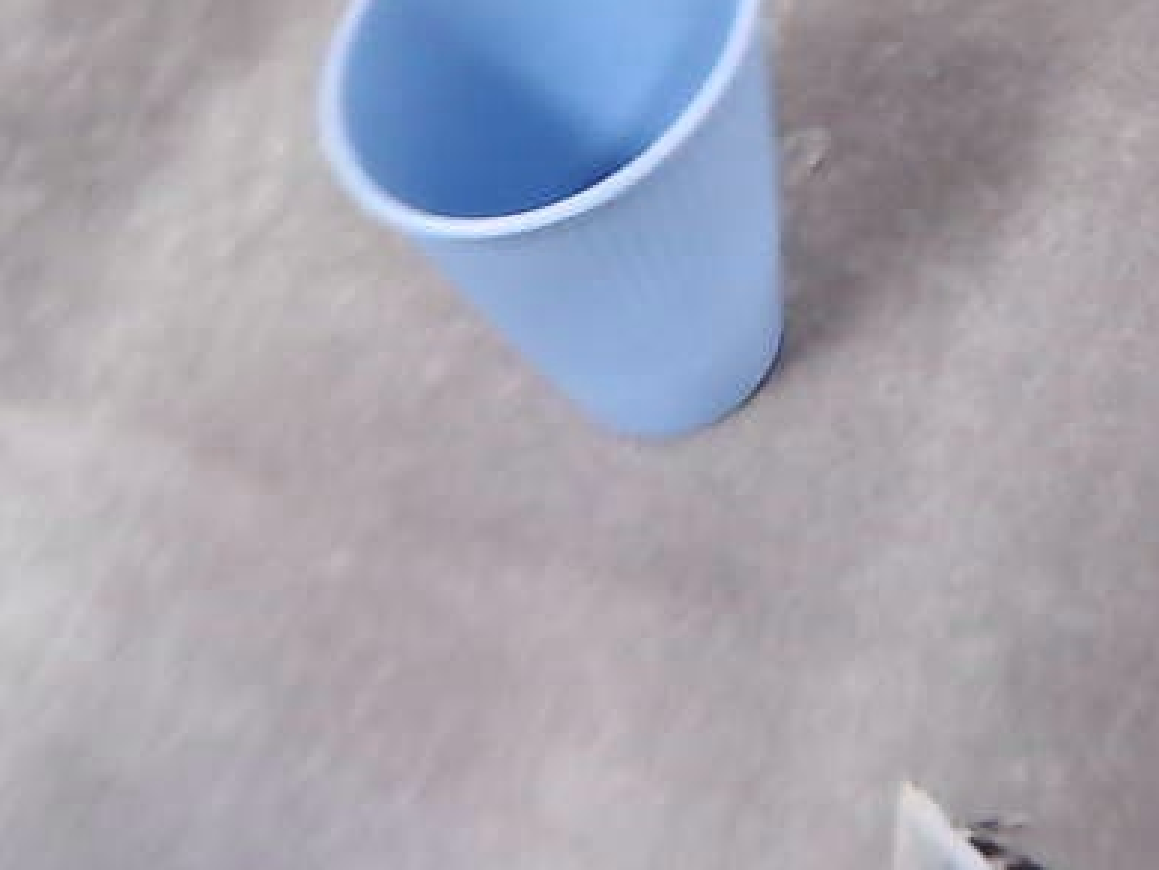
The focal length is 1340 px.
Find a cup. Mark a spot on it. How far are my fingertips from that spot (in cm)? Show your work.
Where the fingertips would meet: at (448, 844), depth ≈ 13.4 cm
Cup: at (549, 70), depth ≈ 29.0 cm
Forward = object depth - fingertip depth = 29.0 - 13.4 = 15.6 cm
Right of the fingertips ≈ 2.2 cm
Down from the fingertips ≈ -13.7 cm
Total distance = sqrt(forward^2 + right^2 + down^2) = sqrt(15.6^2 + 2.2^2 + (-13.7)^2) = 20.9 cm
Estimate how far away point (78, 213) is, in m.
0.426
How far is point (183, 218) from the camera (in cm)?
40.8
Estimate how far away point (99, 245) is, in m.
0.417
